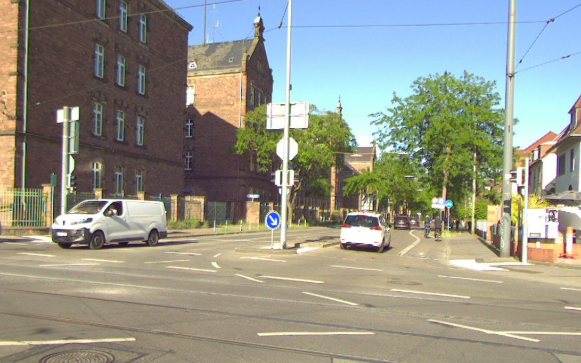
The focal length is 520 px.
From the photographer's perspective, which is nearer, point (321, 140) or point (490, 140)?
point (490, 140)

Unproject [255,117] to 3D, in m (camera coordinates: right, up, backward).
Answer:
(-3.98, 6.82, -58.82)

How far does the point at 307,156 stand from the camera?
2204 inches

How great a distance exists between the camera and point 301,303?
8.56 m

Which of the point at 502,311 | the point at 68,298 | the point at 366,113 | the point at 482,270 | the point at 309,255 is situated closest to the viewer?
the point at 68,298

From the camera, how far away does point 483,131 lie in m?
49.5

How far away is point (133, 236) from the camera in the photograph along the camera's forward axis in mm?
20613

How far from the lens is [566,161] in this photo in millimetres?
42632

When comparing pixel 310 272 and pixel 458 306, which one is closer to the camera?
pixel 458 306

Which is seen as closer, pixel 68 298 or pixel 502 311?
pixel 68 298

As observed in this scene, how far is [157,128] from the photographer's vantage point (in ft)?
138

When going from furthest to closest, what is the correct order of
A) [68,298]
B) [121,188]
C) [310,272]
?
[121,188] > [310,272] > [68,298]

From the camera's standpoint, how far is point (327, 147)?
57.1 m

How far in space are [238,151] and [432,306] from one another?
172 feet

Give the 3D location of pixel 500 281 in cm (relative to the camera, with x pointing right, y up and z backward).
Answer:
(506, -235, -1326)

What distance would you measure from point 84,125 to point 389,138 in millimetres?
33239

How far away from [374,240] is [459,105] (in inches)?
1353

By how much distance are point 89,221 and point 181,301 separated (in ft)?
39.5

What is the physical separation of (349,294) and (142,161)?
108 feet

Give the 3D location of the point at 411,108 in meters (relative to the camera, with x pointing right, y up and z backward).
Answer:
(12.06, 6.99, -55.21)

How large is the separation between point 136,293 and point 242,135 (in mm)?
48382

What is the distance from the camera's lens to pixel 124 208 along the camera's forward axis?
813 inches

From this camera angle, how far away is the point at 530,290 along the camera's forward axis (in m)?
11.6
